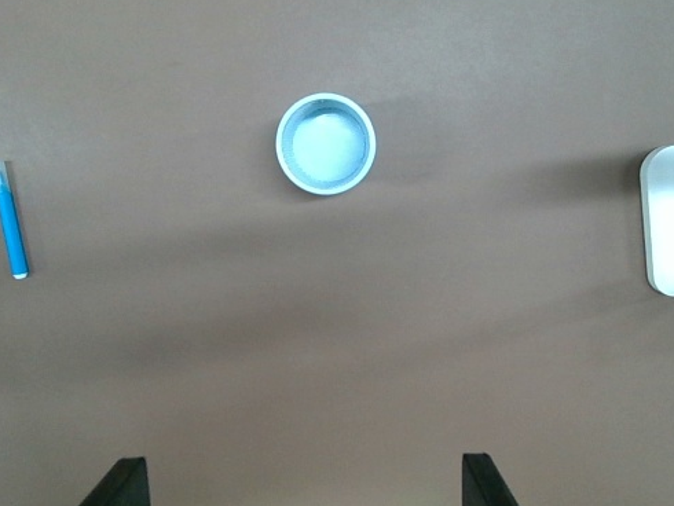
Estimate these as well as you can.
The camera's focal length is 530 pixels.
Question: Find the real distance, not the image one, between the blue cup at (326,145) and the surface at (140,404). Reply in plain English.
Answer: It's about 388 millimeters.

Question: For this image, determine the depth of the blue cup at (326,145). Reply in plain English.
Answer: Somewhere near 557 millimeters.

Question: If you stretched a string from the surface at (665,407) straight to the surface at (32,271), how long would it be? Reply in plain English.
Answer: ~771 millimeters

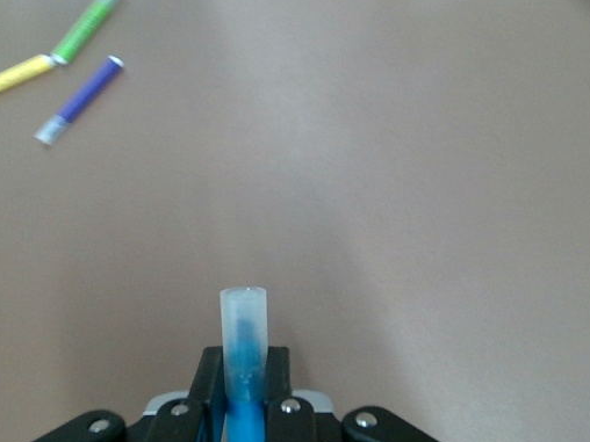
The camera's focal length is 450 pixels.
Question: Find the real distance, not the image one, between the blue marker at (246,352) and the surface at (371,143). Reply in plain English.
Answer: It's about 309 millimeters.

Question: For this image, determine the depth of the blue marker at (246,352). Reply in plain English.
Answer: Somewhere near 146 millimeters.

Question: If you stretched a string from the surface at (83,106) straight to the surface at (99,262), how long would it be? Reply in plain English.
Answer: ~203 millimeters

